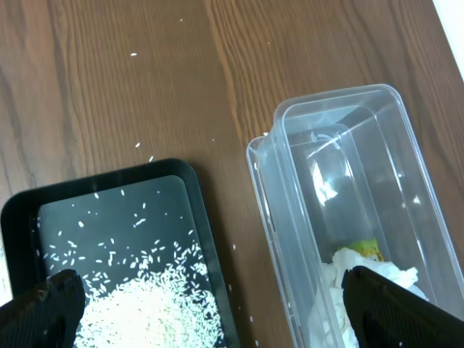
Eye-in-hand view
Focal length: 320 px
Input: sideways move needed to align with the black tray near 44,211 (inches)? Just the number. Count right as positive.
Output: -6.8
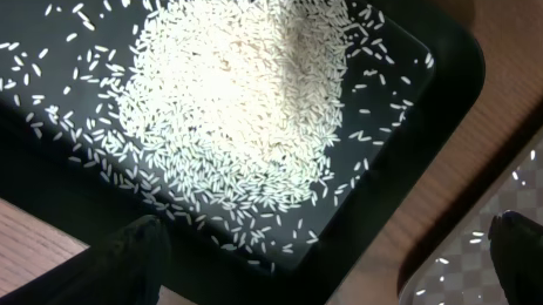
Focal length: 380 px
Input: sideways move needed to align with the black tray near 63,194 (inches)? Just the number. Use signs: + is right.
Output: -5.4
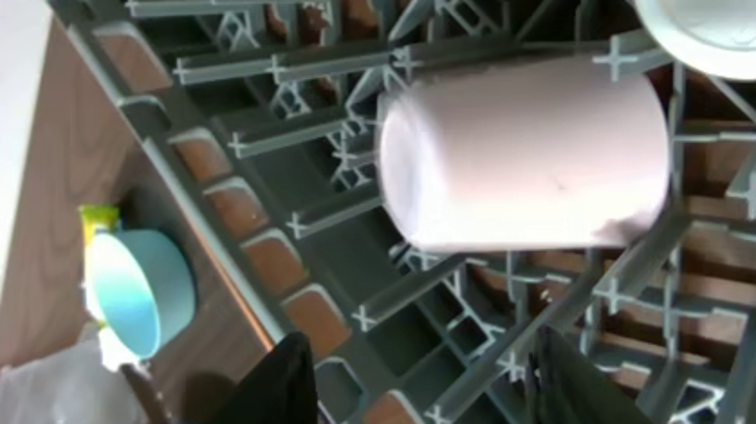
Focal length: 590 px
Input: sideways move needed to align with the white cup near 522,148 (inches)? Just the number. Use signs: + is right.
Output: 1.4
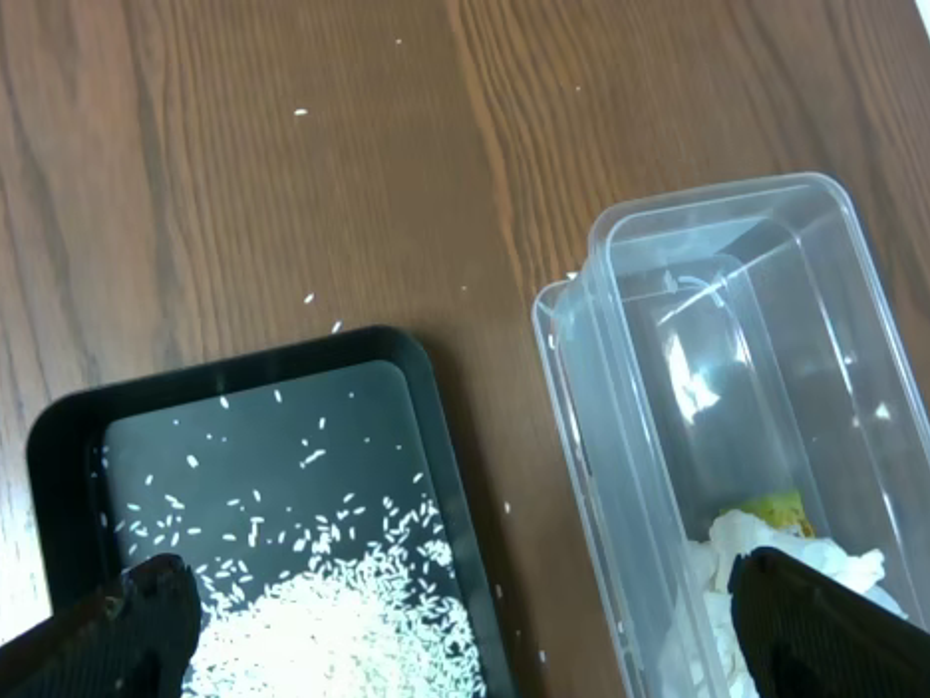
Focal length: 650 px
Input: sideways move needed to align with the black tray near 118,434 (inches)? Just the number. Use signs: + is right.
Output: -6.8
